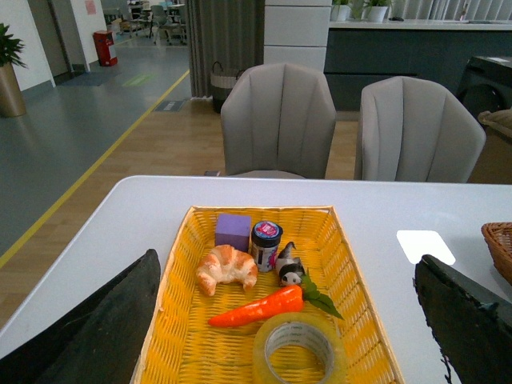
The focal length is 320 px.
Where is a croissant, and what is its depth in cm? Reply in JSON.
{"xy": [226, 264], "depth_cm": 49.5}
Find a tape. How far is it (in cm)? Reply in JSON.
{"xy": [308, 331], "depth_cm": 40.3}
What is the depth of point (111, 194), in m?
0.782
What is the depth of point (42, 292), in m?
0.519
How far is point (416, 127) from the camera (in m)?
1.131
